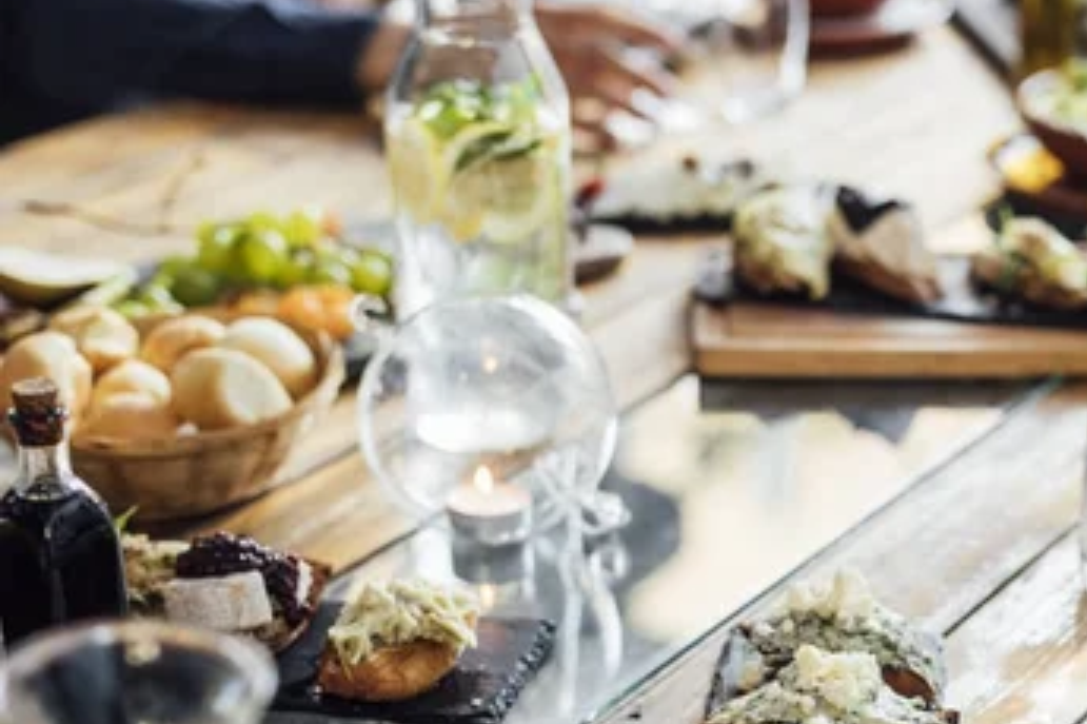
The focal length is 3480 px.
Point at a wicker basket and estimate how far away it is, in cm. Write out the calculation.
Location: (206, 456)
Edge pixels: (102, 494), (339, 390)
Span in the image = √((339 - 102)² + (494 - 390)²) = 259 px
Actual span ≈ 11.7 cm
Distance = focal length × actual span / span in the image = 3480 × 11.7 / 259 = 157.2 cm
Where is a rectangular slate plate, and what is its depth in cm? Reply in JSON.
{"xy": [883, 305], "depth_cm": 185.5}
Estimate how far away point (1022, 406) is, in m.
1.791
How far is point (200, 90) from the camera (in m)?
2.184
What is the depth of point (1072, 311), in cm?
184.5
